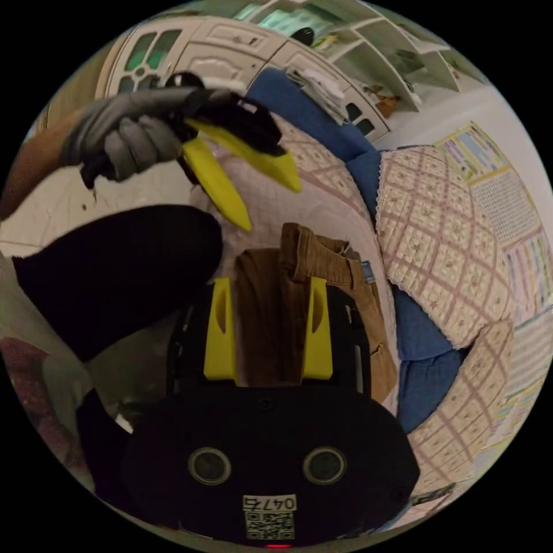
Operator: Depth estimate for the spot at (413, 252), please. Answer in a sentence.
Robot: Seen from the camera, the spot at (413, 252) lies at a depth of 49.7 centimeters.
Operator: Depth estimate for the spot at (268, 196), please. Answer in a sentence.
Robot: Seen from the camera, the spot at (268, 196) lies at a depth of 32.1 centimeters.
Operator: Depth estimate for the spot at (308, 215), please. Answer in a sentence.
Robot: Seen from the camera, the spot at (308, 215) lies at a depth of 36.9 centimeters.
